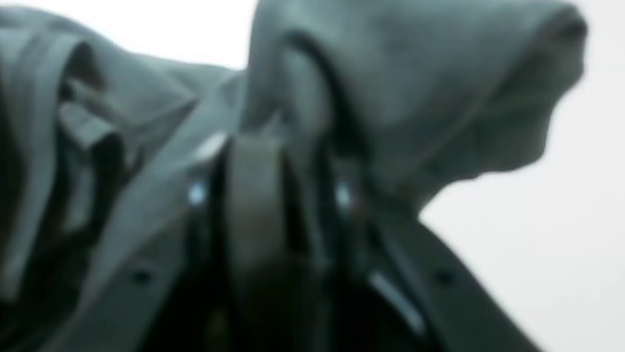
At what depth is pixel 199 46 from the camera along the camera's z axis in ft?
0.836

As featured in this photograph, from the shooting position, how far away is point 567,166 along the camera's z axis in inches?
9.66

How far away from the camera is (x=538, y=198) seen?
241mm

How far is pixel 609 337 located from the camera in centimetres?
22.4

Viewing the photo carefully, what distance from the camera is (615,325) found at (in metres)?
0.226

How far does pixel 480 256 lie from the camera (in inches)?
9.11
